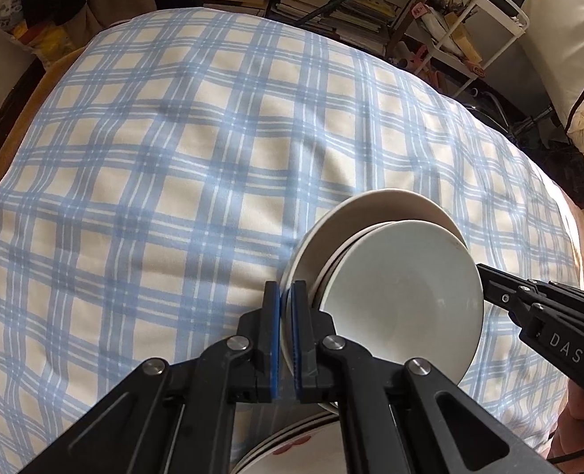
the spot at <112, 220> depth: 16.2 centimeters.
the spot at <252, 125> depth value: 20.8 centimeters.
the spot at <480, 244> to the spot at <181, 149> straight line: 29.8 centimeters.
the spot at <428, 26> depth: 53.4 centimeters.
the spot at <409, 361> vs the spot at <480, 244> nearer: The spot at <409, 361>.
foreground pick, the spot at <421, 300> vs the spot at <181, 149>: The spot at <421, 300>.
